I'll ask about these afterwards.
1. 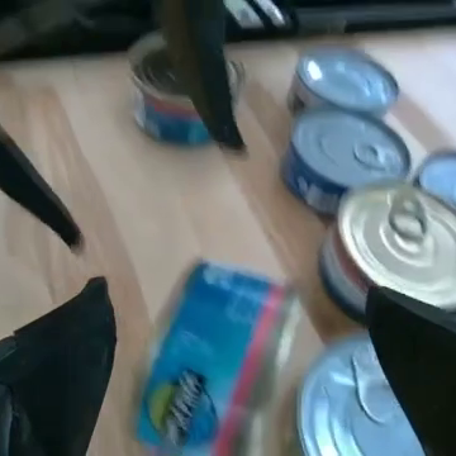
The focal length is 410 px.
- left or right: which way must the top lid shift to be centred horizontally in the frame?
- Left
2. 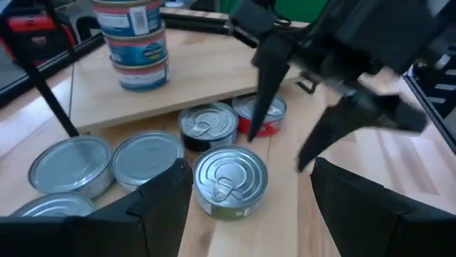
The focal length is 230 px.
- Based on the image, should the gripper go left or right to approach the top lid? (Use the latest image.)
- Left
